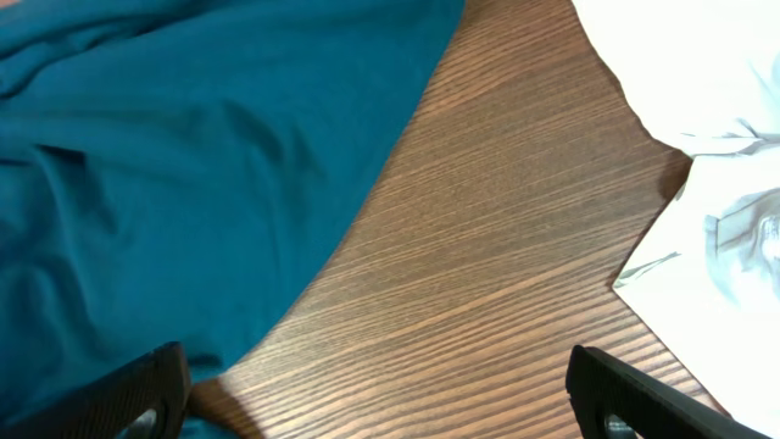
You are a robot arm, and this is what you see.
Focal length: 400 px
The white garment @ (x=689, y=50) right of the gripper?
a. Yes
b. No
a
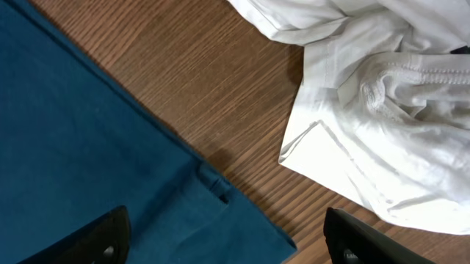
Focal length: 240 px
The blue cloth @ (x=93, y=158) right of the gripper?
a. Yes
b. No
b
